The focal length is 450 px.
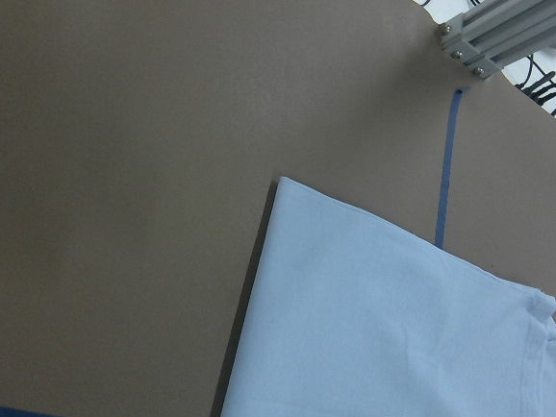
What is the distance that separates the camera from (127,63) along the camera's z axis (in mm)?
273

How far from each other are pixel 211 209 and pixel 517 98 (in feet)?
1.300

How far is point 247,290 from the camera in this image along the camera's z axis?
0.943ft

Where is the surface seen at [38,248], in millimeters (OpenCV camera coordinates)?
(-124, 21, 230)

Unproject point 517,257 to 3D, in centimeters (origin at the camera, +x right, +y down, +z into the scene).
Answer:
(23.5, 4.8, 44.5)

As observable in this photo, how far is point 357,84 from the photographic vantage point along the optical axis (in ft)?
1.228

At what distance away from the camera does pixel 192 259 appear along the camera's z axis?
272mm

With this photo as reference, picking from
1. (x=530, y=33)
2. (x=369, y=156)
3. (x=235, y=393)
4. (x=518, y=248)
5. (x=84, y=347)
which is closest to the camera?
(x=84, y=347)

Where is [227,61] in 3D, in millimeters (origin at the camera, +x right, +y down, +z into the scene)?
(-35, -103, 312)

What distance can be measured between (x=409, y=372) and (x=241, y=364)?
0.470 feet

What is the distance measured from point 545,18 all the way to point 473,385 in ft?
1.035

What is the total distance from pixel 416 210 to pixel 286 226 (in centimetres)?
13.3

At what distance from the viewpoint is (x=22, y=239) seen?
8.92 inches

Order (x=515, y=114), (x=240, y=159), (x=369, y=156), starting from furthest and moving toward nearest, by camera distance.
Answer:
(x=515, y=114) → (x=369, y=156) → (x=240, y=159)

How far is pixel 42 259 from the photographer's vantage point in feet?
0.754

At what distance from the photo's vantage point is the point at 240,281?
0.286 metres

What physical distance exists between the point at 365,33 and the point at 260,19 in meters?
0.107

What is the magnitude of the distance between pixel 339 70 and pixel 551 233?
1.006 ft

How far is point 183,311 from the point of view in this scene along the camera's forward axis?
0.263 meters

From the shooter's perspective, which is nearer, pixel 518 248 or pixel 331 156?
pixel 331 156

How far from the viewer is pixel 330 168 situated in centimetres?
34.2

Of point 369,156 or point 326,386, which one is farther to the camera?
point 369,156

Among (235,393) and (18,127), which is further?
(235,393)
